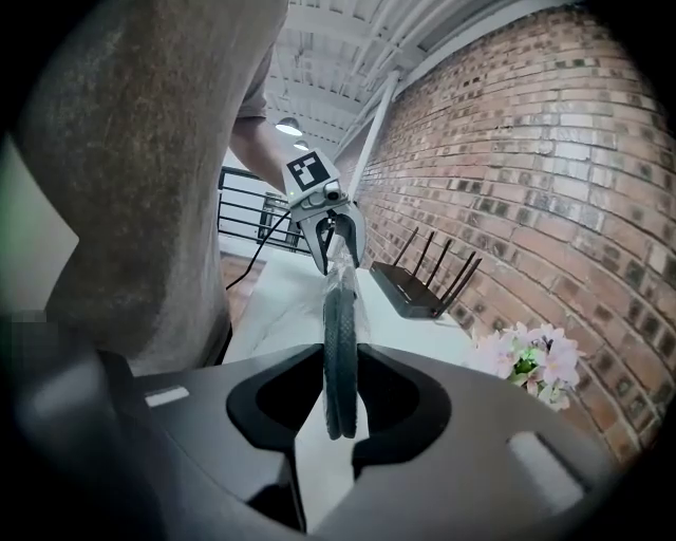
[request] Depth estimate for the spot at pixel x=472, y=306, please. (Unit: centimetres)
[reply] approximately 41.5 centimeters
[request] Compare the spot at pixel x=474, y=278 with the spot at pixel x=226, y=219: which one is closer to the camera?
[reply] the spot at pixel x=474, y=278
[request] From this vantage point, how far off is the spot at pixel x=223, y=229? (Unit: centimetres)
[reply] approximately 173.4 centimeters
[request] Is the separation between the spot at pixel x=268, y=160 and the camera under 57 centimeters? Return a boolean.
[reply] true
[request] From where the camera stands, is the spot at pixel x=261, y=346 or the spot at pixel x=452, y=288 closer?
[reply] the spot at pixel x=261, y=346
